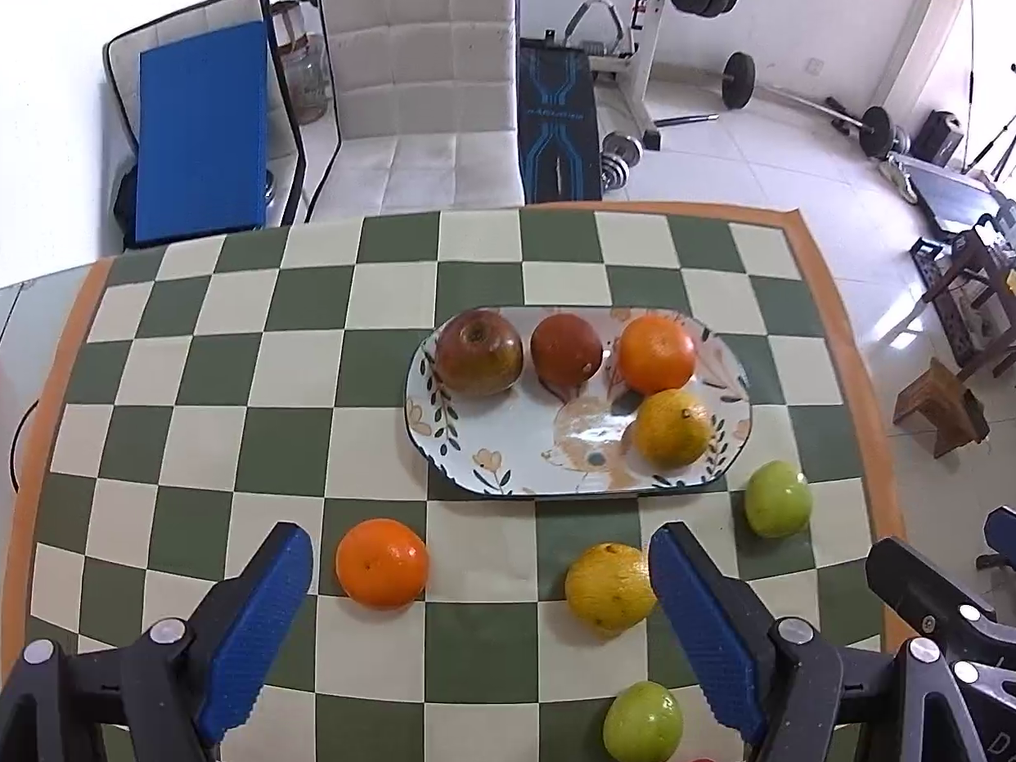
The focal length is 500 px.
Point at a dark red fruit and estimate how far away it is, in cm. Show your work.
Pixel: (566, 351)
Endpoints: (566, 312), (566, 387)
Span in pixels = 387 − 312 = 75 px
True span ≈ 5.5 cm
Depth = focal length × true span ÷ span in pixels = 500 × 5.5 ÷ 75 = 36.7 cm
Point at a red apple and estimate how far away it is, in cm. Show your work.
Pixel: (478, 352)
Endpoints: (432, 353), (523, 353)
Span in pixels = 523 − 432 = 91 px
True span ≈ 6.5 cm
Depth = focal length × true span ÷ span in pixels = 500 × 6.5 ÷ 91 = 35.7 cm
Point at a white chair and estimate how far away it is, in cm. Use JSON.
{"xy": [421, 81], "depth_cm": 89.6}
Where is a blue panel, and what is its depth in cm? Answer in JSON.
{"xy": [204, 142], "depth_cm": 77.8}
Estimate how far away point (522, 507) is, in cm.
35.8
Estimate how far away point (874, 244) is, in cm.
147.5
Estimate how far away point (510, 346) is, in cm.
34.8
